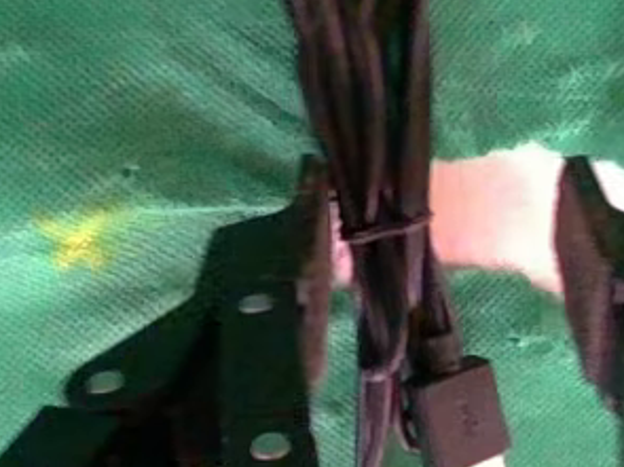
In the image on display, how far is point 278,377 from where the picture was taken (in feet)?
0.36

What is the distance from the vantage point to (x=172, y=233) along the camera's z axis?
0.18 meters

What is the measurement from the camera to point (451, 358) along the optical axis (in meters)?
0.17

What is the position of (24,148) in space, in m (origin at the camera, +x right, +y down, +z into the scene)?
(-0.052, -0.016, 0.173)

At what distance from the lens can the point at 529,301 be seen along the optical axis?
0.598 feet

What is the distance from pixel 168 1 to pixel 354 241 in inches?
2.18

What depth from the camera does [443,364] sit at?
0.552 ft

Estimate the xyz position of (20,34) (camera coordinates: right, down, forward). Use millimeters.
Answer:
(-52, -36, 169)

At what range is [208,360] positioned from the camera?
0.403 feet

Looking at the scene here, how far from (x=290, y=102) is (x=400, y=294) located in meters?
0.04

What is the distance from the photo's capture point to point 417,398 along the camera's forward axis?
6.56 inches

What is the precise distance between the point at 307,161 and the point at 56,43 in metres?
0.05

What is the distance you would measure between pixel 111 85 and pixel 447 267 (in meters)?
0.07

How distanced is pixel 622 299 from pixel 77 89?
103mm

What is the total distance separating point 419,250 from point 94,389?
71 millimetres

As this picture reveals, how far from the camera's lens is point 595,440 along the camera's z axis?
0.19m

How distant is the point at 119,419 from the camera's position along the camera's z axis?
0.351 ft

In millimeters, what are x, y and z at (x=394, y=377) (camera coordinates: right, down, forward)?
(15, 26, 170)
